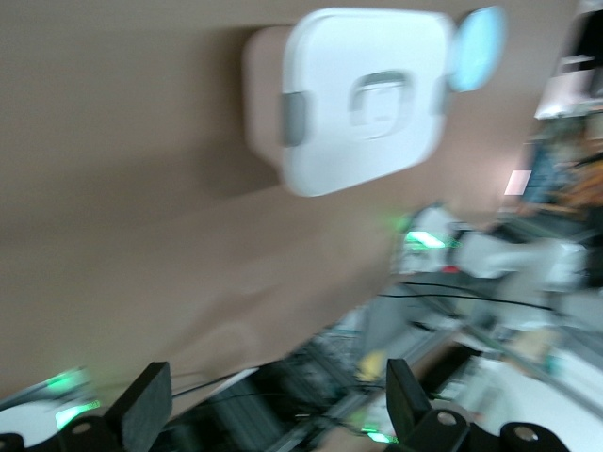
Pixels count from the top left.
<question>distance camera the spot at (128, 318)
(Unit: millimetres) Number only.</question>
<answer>606</answer>
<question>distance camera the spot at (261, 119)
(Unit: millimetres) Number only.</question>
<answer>519</answer>
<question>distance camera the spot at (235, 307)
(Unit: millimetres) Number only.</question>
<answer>758</answer>
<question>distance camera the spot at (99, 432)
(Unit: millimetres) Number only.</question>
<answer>101</answer>
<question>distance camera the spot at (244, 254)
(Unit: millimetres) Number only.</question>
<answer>712</answer>
